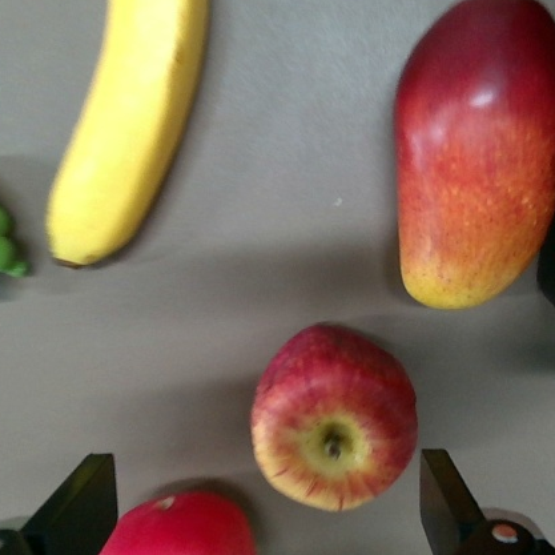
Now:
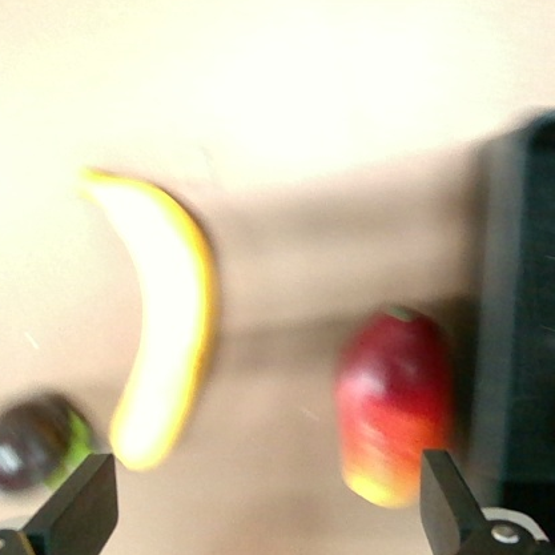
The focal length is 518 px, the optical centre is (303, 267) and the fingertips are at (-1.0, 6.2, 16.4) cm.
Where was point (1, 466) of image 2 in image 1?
out of view
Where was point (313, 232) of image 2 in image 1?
out of view
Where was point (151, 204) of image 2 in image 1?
out of view
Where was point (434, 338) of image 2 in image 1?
[551, 28]
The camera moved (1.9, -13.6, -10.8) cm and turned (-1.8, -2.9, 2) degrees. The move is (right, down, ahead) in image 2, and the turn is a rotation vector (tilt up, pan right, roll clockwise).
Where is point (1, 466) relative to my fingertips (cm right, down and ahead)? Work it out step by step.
Match in image 1: out of view, so can't triangulate
Estimated depth ≈ 30.7 cm
Right of the camera ≈ -18.1 cm
Down from the camera ≈ 11.9 cm
Offset = (right, down, depth) - fingertips = (-18.1, 11.9, 30.7) - (-1.0, 6.2, 16.4) = (-17.1, 5.7, 14.3) cm
Between the fingers? no
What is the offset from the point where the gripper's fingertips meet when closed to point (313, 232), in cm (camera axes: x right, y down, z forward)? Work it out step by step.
Match in image 1: out of view, so can't triangulate
Estimated depth ≈ 31.0 cm
Right of the camera = (x - centre x) × depth / focal length = (313 - 303) × 31.0 / 518 = 0.6 cm
Down from the camera = (y - centre y) × depth / focal length = (232 - 267) × 31.0 / 518 = -2.1 cm
Offset = (right, down, depth) - fingertips = (0.6, -2.1, 31.0) - (-1.0, 6.2, 16.4) = (1.6, -8.3, 14.6) cm
Between the fingers? no
